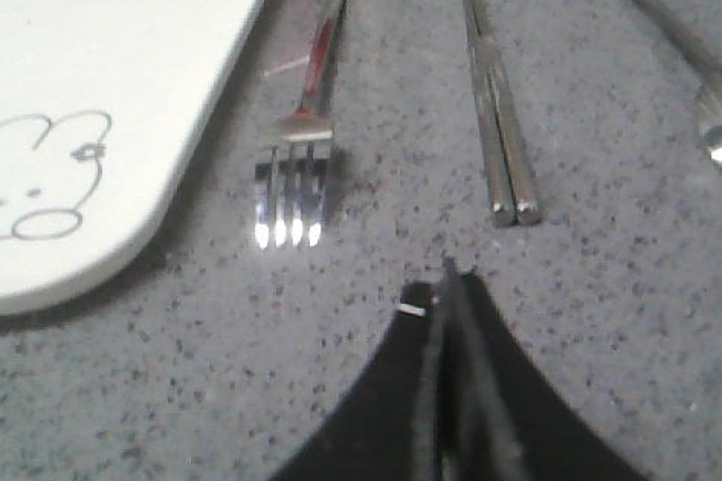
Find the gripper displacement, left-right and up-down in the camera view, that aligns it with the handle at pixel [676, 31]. Roughly 9.6 centimetres to the right and 0.0 centimetres up.
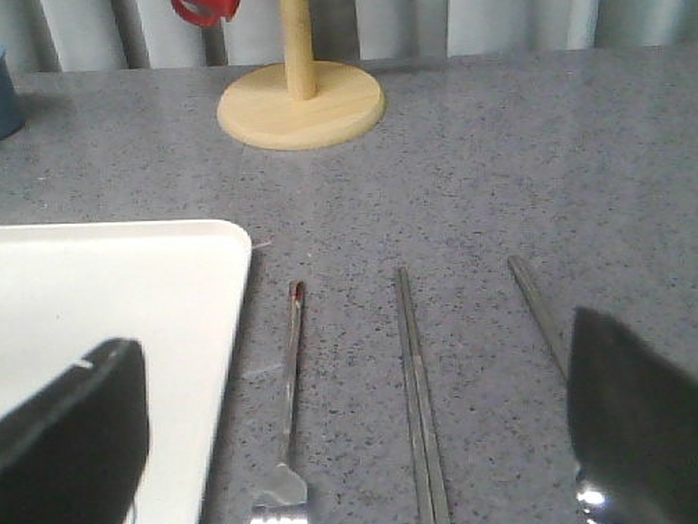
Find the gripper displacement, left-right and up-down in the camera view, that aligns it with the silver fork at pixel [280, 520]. Roughly 3.4 centimetres to the left and 17.1 centimetres down.
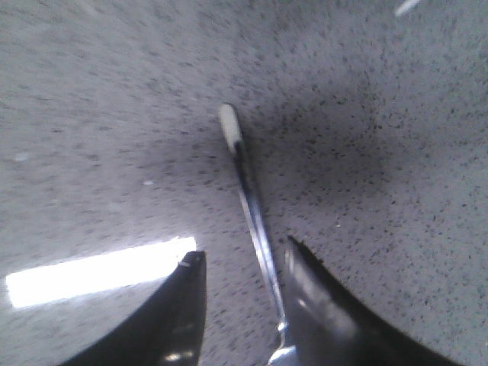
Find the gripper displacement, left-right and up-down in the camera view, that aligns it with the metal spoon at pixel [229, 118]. Roughly 1.1 centimetres to the left and 2.4 centimetres up.
